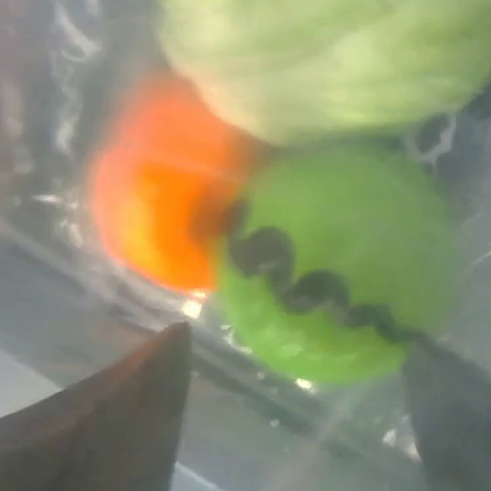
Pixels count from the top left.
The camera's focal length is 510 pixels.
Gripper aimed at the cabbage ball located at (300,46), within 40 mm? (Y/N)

N

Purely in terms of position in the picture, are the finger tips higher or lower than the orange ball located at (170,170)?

Lower

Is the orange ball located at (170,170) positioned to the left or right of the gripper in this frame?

Left

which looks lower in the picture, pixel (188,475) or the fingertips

Pixel (188,475)

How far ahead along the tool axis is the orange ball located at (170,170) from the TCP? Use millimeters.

55 mm

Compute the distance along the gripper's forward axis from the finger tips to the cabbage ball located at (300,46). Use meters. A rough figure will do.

0.03 m

